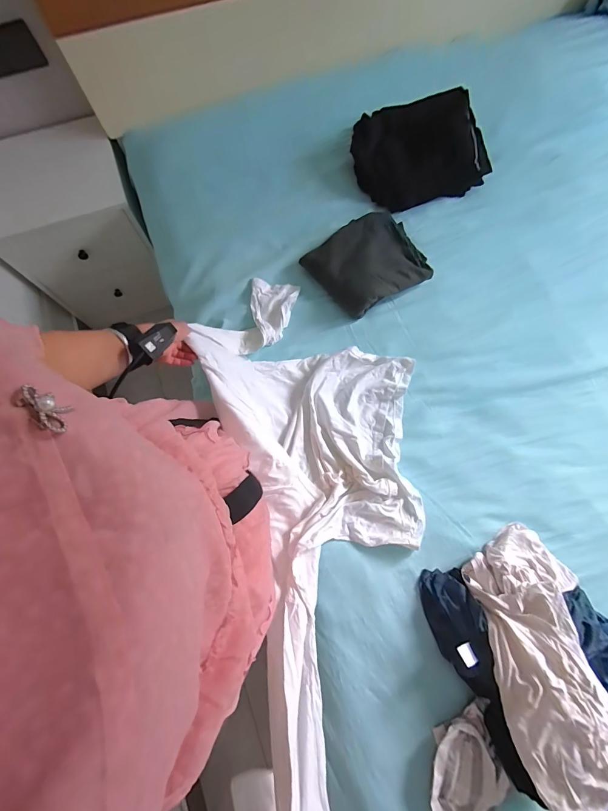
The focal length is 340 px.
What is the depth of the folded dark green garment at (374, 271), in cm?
84.1
